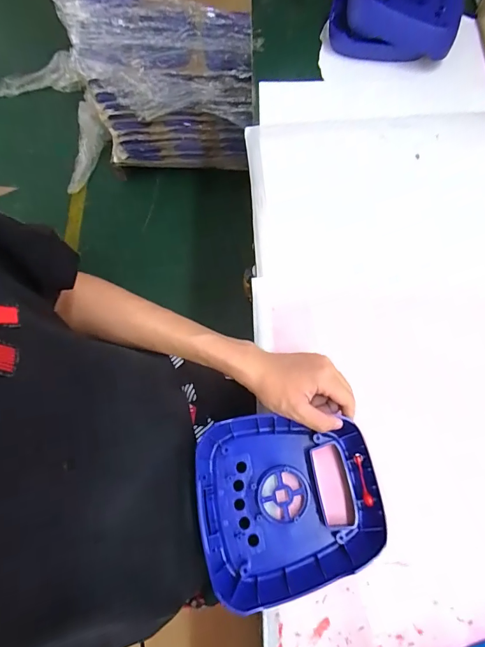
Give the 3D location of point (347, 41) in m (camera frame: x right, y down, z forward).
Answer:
(0.181, -0.484, 0.605)

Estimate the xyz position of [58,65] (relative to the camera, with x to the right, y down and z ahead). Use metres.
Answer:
(-0.791, -1.121, 1.618)

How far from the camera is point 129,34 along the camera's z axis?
1.020 meters

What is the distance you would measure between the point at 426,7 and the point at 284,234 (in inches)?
17.64

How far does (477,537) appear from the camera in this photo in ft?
1.333

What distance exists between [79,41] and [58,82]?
715 millimetres

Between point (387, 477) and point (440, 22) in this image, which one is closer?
point (387, 477)

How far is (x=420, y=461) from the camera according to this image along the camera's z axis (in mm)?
440

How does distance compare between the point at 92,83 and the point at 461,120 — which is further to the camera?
the point at 92,83

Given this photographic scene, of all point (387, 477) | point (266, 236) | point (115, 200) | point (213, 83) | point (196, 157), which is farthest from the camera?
point (115, 200)

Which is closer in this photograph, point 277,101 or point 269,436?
point 269,436

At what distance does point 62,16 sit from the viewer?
1.055 meters

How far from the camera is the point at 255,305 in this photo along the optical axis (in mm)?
484

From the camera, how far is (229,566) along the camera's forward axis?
39.8cm

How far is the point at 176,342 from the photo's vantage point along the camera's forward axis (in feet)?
1.316

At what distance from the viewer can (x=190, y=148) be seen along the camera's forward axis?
129.8 cm

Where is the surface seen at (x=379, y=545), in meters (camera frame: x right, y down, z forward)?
(0.133, 0.213, 0.367)

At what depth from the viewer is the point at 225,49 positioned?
986mm

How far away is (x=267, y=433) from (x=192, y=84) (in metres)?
1.042

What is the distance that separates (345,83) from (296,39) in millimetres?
120

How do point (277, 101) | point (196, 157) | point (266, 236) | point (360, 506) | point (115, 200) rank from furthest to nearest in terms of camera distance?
point (115, 200) > point (196, 157) > point (277, 101) > point (266, 236) > point (360, 506)

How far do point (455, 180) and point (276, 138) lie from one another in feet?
0.912

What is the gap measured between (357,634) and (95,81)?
1.322m
